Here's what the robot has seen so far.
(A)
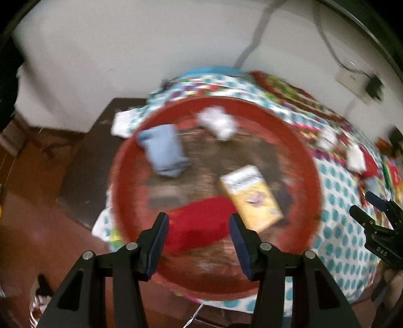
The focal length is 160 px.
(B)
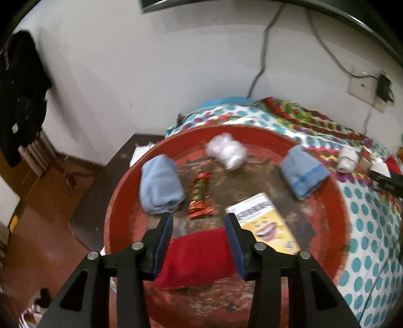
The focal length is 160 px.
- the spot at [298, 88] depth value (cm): 31.2
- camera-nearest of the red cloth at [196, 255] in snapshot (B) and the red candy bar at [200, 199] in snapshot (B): red cloth
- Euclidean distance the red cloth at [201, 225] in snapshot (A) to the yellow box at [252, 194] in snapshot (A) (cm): 8.0
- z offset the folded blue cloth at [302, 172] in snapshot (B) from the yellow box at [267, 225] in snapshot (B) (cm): 3.5
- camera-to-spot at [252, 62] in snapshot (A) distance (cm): 33.9
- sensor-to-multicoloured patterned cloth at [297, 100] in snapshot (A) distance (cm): 35.5
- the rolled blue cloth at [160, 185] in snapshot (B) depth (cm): 18.8
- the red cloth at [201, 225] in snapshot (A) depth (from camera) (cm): 15.8
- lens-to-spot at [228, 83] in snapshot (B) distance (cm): 38.2
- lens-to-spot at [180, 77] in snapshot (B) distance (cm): 41.5
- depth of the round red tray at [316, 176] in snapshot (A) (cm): 20.5
